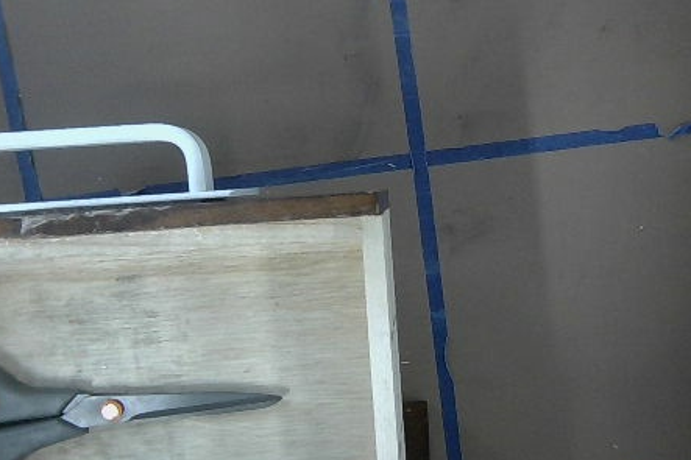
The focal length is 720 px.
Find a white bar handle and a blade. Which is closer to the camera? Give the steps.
White bar handle: pixel (191, 145), depth ≈ 30.9 cm
Blade: pixel (91, 410), depth ≈ 34.6 cm
Compare the depths: 30.9 < 34.6
Answer: white bar handle
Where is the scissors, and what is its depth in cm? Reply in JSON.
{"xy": [0, 418], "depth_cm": 34.1}
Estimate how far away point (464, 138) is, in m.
0.457
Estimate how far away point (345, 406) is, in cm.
35.2
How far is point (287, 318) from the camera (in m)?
0.349
